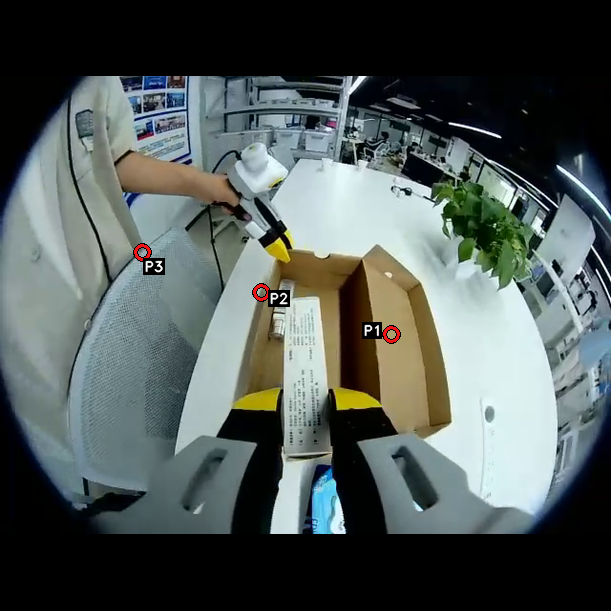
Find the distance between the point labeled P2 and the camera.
39.9 cm
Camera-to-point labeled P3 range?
23.4 cm
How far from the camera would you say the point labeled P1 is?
28.4 cm
